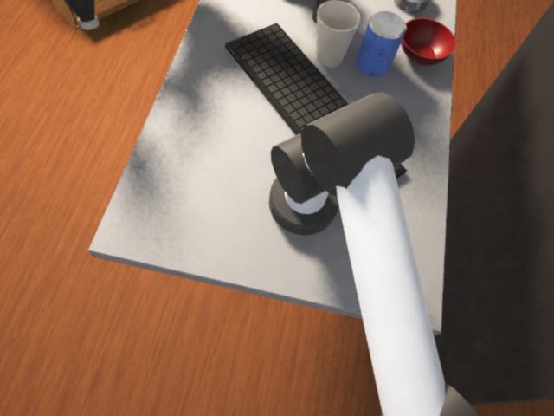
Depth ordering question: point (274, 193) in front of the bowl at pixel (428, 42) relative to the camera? yep
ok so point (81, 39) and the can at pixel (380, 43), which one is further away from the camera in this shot point (81, 39)
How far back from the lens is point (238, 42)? 91.0 cm
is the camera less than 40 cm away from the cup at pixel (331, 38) nope
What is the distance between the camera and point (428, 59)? 89.6 cm
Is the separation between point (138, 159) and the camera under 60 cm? nope
